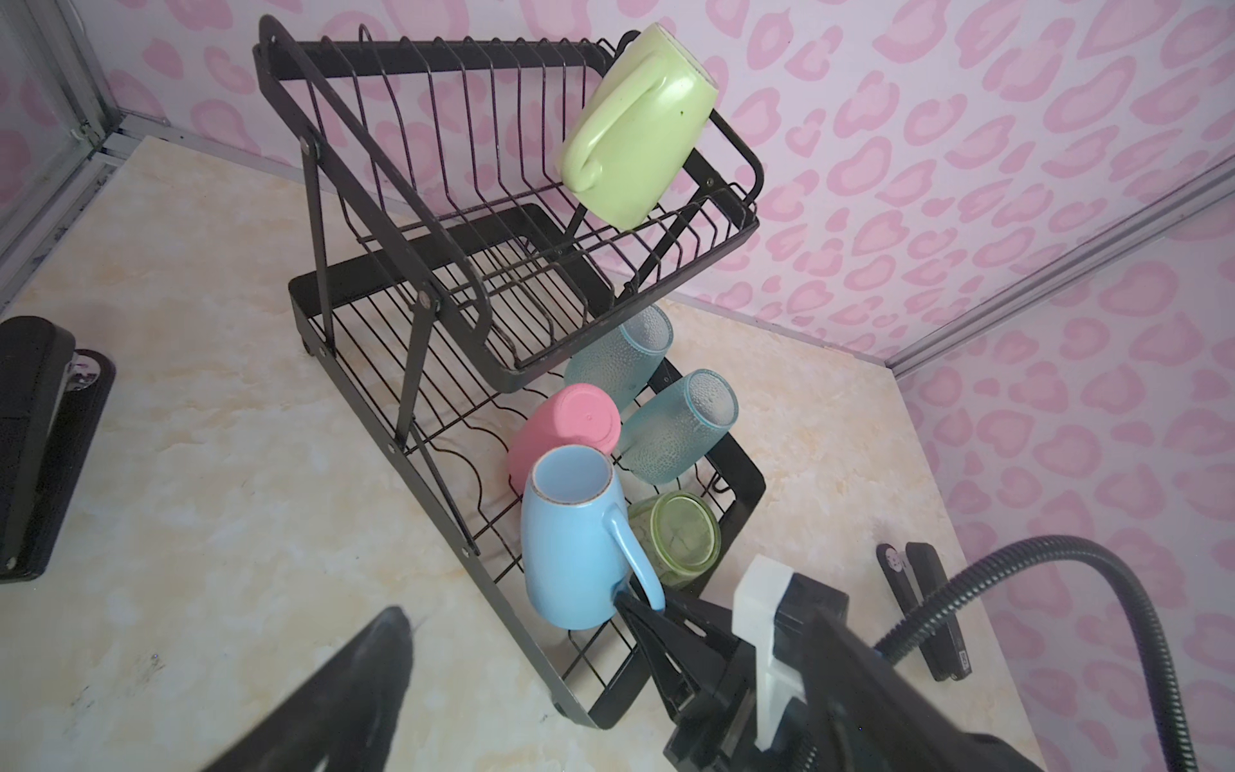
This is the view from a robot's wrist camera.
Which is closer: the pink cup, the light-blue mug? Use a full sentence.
In the comparison between the pink cup and the light-blue mug, the closer to the camera is the light-blue mug.
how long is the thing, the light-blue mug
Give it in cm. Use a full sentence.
Measured end to end, the light-blue mug is approximately 11.7 cm.
